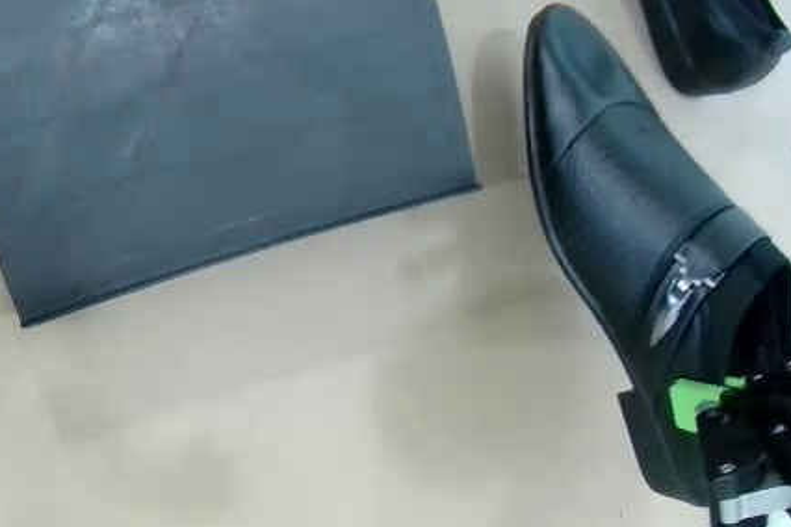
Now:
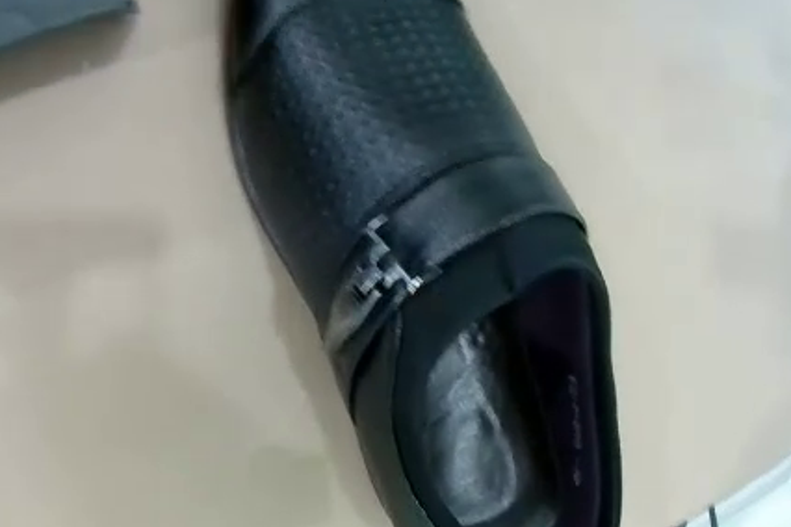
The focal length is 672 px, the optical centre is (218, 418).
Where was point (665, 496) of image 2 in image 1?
hidden
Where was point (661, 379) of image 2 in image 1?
hidden
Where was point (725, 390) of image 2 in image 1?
hidden
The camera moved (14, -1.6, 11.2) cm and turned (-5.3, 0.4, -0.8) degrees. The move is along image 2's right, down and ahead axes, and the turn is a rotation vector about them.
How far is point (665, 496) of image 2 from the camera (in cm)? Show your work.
Match in image 1: hidden, so can't triangulate
Depth ≈ 29.2 cm
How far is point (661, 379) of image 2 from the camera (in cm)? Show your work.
Match in image 1: hidden, so can't triangulate
Depth ≈ 27.4 cm
